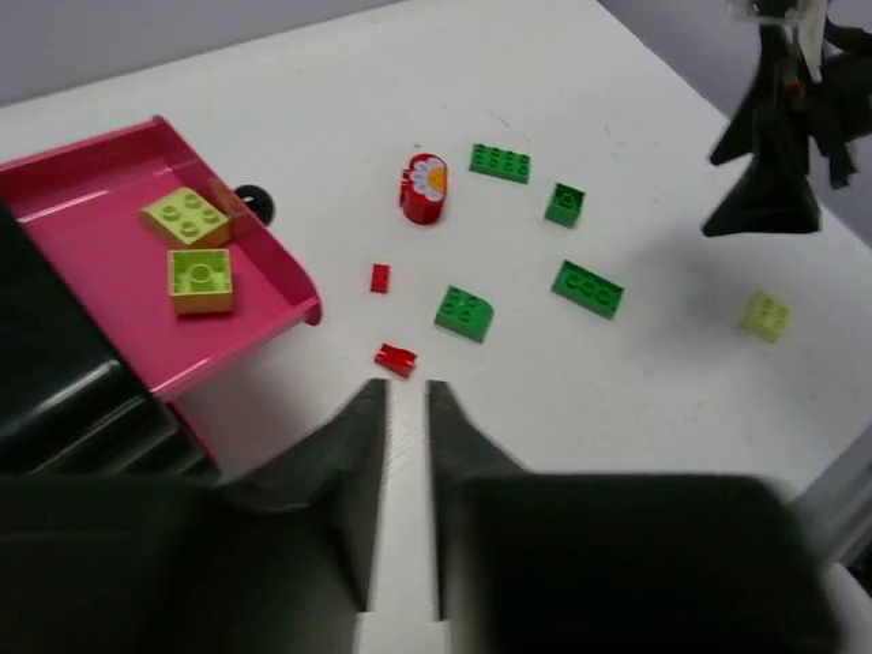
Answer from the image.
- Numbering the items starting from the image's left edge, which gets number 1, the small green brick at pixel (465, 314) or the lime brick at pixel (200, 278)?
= the lime brick
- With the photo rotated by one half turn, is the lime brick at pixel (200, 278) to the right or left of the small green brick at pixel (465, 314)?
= right
